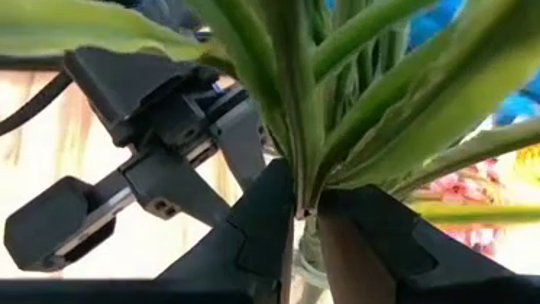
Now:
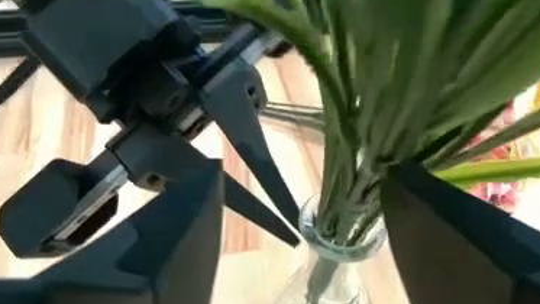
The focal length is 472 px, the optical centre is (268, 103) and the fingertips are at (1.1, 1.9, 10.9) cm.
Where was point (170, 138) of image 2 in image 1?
[180, 166]
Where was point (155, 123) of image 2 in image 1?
[167, 151]
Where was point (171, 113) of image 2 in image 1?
[184, 143]
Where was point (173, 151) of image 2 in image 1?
[180, 179]
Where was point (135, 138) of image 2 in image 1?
[146, 163]
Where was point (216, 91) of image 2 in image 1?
[227, 127]
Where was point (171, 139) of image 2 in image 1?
[181, 167]
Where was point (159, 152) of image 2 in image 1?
[168, 179]
